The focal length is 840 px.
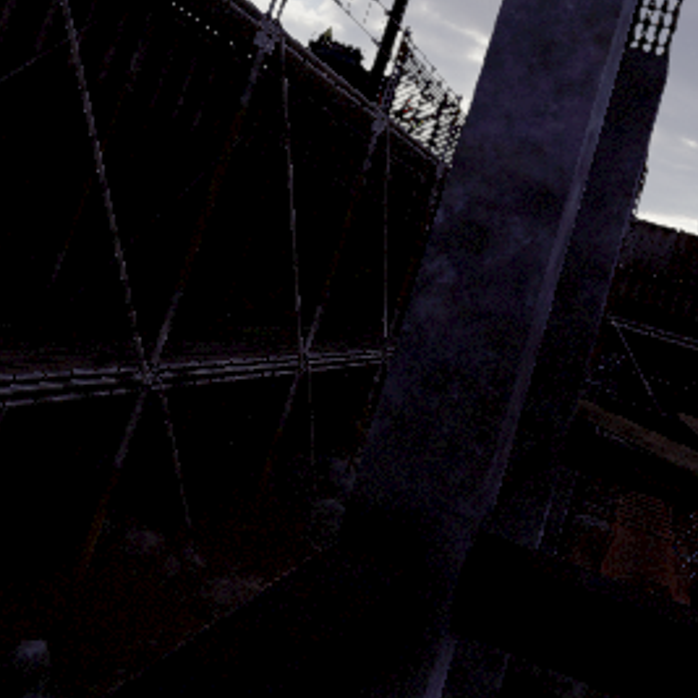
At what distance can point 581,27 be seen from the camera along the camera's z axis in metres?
3.83

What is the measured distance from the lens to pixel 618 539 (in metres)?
15.4

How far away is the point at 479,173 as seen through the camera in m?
4.03

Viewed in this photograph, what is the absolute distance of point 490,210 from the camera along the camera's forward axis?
4013mm

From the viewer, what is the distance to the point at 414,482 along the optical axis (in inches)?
164

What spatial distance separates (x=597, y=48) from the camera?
3.80m

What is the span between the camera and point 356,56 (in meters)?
28.0

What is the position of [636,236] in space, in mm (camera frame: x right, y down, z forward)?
(12126, -4570, 33946)

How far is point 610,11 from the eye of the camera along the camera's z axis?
378 centimetres

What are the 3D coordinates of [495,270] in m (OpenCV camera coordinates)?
(0.70, -0.37, 4.01)

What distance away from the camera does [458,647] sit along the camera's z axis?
921 cm

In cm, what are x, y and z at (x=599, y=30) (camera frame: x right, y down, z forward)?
(122, -155, 380)

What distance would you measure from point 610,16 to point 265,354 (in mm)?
9553
